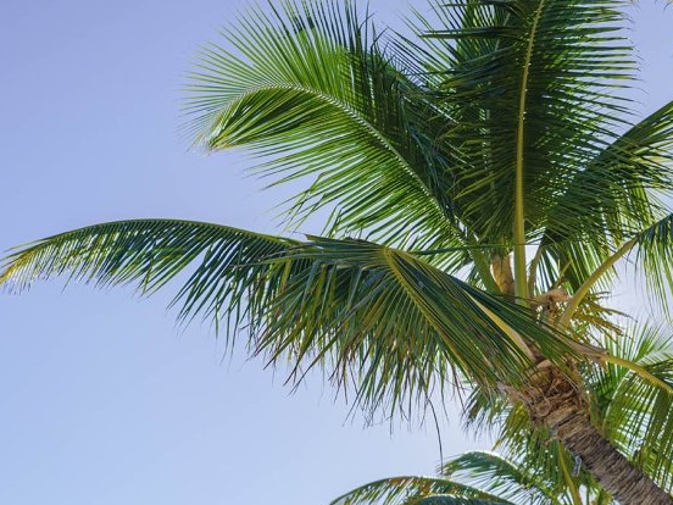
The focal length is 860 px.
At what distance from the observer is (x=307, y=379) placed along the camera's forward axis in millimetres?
4314

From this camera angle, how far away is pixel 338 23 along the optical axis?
570 centimetres

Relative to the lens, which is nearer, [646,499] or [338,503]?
[646,499]

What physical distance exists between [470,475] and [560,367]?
23.2ft

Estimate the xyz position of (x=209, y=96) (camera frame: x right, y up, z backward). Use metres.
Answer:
(-0.88, 1.06, -5.94)

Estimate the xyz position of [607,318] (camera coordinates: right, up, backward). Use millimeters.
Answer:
(1718, -429, -5417)

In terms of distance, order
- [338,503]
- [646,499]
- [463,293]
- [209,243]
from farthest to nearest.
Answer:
[338,503], [209,243], [646,499], [463,293]

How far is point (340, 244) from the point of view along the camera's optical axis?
4073 millimetres

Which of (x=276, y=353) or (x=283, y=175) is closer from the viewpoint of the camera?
(x=276, y=353)

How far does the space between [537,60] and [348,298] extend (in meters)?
1.87

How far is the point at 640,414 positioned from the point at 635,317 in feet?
5.67

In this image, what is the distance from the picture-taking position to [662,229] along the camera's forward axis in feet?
14.9

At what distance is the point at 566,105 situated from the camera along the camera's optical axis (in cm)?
502

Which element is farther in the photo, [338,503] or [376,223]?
[338,503]

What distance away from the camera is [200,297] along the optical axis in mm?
5162

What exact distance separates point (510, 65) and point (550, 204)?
86 cm

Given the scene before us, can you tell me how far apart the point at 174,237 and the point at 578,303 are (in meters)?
2.47

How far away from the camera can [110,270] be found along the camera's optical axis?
553cm

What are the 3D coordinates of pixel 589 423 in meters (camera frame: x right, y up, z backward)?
(1.34, -0.92, -4.51)

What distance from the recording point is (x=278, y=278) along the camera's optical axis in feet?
15.8

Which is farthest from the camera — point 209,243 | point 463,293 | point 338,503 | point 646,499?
point 338,503

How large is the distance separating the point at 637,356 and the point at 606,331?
3660mm

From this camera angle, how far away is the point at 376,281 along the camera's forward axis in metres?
3.89
